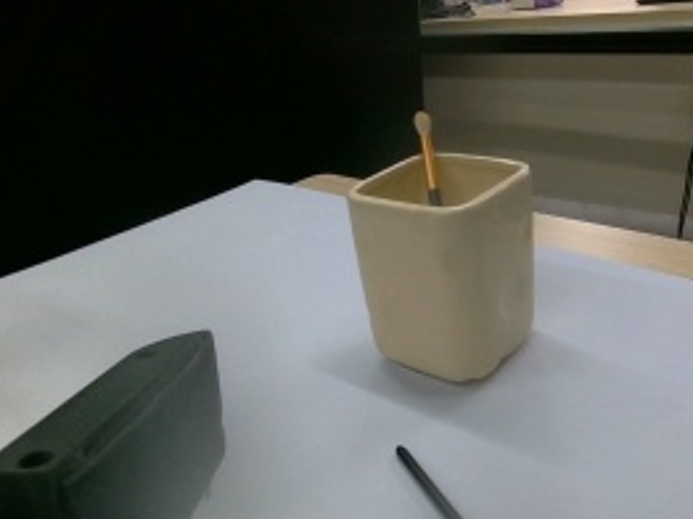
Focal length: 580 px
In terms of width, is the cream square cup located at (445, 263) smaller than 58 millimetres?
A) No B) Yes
A) No
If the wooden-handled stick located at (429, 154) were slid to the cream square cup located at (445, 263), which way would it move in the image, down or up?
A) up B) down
B) down
